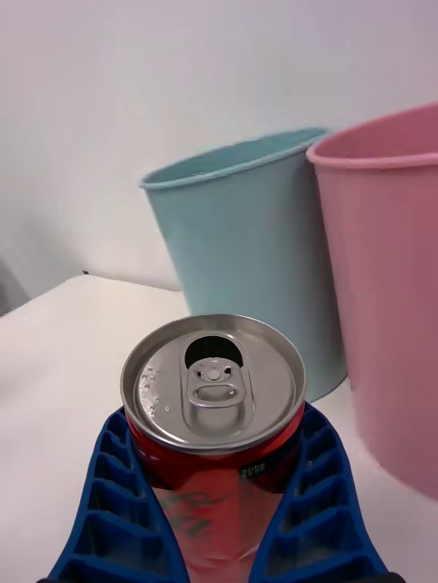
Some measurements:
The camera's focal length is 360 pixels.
Input: distance the point at [220, 56] and the point at [222, 175]
(A) 40.5 centimeters
(B) 78.9 centimeters
(C) 20.8 centimeters
Output: C
Input: What depth would a depth sensor at the camera report for the point at [222, 175]?
(A) 14.4 centimeters
(B) 22.8 centimeters
(C) 36.0 centimeters
Output: B
Input: I want the one farther from the camera, the point at [300, 197] or the point at [293, 15].
(A) the point at [293, 15]
(B) the point at [300, 197]
Output: A
Input: Who's closer to the camera, the point at [37, 439] or the point at [330, 69]?
(A) the point at [37, 439]
(B) the point at [330, 69]
Output: B
